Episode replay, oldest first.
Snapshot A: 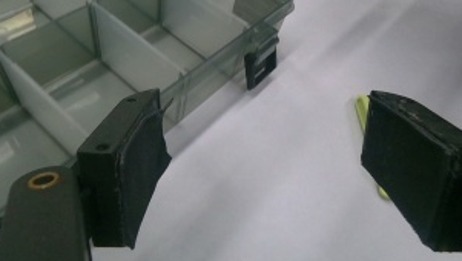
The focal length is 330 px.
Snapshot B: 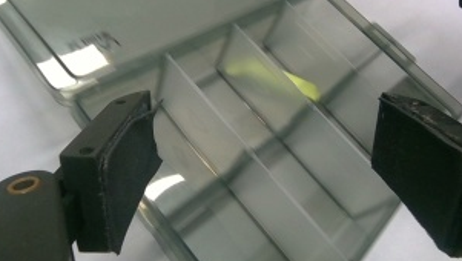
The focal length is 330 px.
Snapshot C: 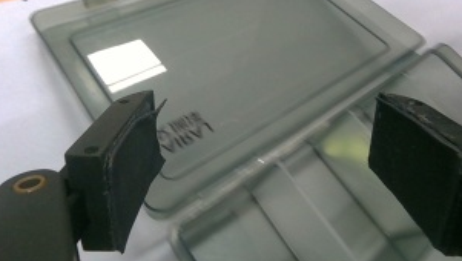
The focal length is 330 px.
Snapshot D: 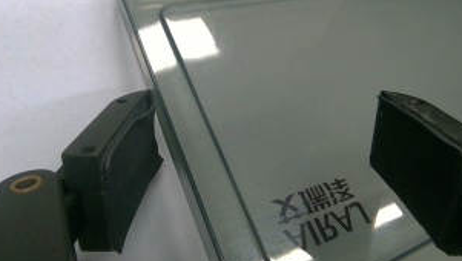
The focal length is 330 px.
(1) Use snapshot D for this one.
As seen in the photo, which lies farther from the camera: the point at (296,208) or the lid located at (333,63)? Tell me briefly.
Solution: The more distant is the lid located at (333,63).
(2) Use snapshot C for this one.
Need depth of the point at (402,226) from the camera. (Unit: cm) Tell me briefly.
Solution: The point at (402,226) sits about 17.7cm away.
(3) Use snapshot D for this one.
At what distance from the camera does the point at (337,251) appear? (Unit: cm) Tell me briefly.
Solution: It's roughly 9.8cm from the lens.
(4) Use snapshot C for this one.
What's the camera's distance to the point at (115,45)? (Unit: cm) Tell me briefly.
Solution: 19.5cm, roughly.
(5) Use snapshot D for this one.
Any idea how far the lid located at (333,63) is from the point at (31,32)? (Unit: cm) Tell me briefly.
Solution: Close to 11.4cm.
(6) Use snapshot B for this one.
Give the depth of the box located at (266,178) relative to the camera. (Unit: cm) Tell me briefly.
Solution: The depth is 15.3cm.
